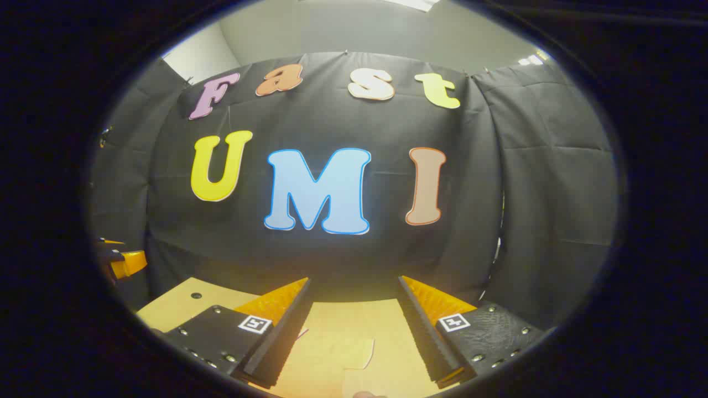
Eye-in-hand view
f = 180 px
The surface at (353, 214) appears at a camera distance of 0.540 m.
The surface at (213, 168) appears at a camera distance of 0.473 m.
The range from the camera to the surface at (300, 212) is 0.527 m.
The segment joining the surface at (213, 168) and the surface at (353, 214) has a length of 0.512 m.
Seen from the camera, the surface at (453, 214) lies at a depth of 0.588 m.
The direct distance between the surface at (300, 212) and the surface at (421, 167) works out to 0.415 m.
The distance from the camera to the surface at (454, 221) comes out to 0.592 m.
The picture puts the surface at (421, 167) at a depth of 0.542 m.
